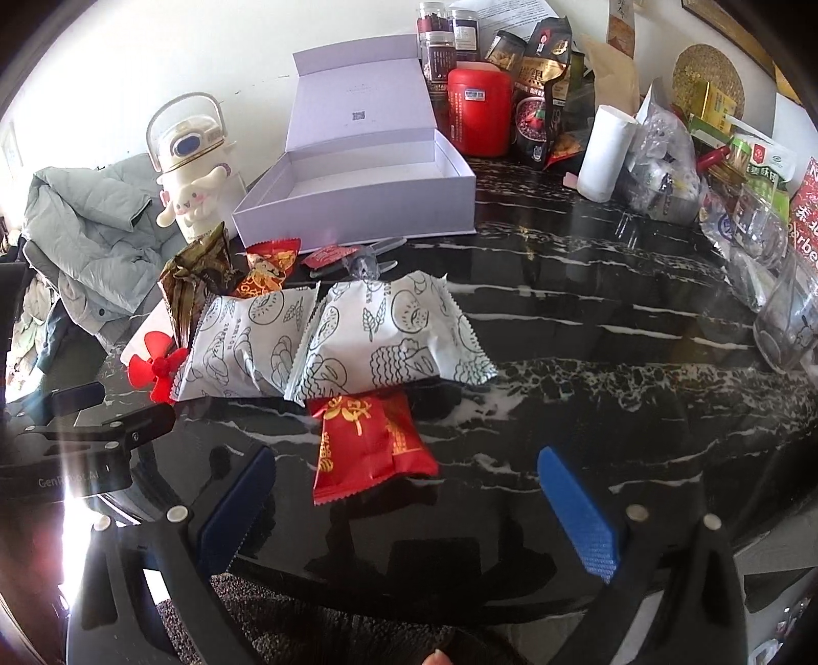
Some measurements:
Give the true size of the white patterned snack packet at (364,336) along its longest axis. ~9.7 cm.
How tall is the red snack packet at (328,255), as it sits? ~3.3 cm.
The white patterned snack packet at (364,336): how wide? ~5.6 cm.
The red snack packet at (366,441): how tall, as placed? ~3.5 cm.
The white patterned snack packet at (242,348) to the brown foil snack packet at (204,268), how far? ~9.6 cm.
